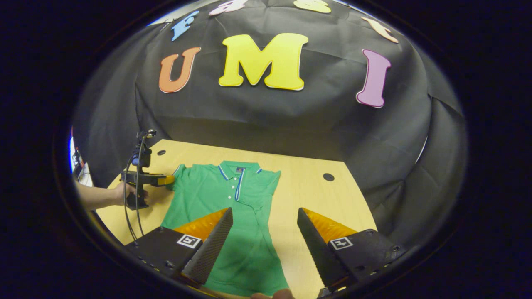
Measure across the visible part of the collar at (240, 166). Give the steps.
Actual size ≈ 15.8 cm
Edge pixels: (220, 171), (257, 163)
Size in the image = sqrt((257 - 220)^2 + (171 - 163)^2) = 38 px
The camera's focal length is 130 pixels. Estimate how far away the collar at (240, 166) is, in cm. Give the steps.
Distance = focal length * actual size / size in the image = 130 * 15.8 / 38 = 54.1 cm
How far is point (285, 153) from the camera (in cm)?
64.1
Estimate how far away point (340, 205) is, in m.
0.38
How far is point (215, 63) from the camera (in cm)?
41.4
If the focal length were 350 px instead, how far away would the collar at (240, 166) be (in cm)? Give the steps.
Distance = focal length * actual size / size in the image = 350 * 15.8 / 38 = 145.5 cm
